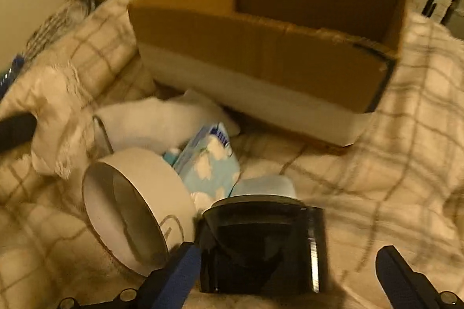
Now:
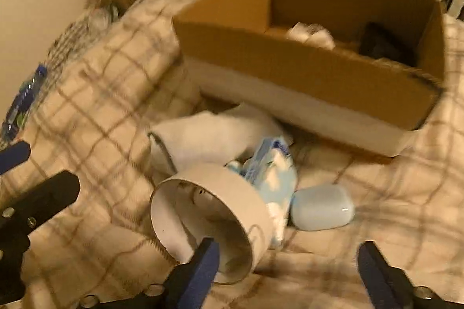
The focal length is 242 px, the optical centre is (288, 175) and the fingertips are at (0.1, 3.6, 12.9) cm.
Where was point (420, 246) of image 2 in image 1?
[371, 246]
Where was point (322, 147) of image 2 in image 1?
[271, 137]
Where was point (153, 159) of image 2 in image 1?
[98, 144]
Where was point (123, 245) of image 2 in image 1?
[65, 231]
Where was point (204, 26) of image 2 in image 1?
[154, 10]
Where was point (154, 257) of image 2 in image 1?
[92, 245]
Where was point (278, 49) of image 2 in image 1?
[223, 29]
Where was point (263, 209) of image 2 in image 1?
[187, 199]
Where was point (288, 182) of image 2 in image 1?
[226, 172]
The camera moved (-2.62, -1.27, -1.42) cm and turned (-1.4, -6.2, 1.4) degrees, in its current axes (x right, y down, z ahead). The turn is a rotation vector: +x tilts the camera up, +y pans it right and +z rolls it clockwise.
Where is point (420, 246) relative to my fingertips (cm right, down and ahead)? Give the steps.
Match in image 1: (371, 246)
Lens distortion: too large to triangulate
Depth ≈ 16.2 cm
Right of the camera ≈ 10.3 cm
Down from the camera ≈ 5.5 cm
From the fingertips = (right, down, depth) - fingertips = (10.3, 5.5, 16.2) - (0.1, 3.6, 12.9) = (10.2, 1.9, 3.3) cm
Between the fingers? no
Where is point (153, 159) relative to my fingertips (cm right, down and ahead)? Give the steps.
Match in image 1: (98, 144)
Lens distortion: too large to triangulate
Depth ≈ 17.7 cm
Right of the camera ≈ -11.1 cm
Down from the camera ≈ -1.4 cm
From the fingertips = (right, down, depth) - fingertips = (-11.1, -1.4, 17.7) - (0.1, 3.6, 12.9) = (-11.2, -5.0, 4.8) cm
Between the fingers? no
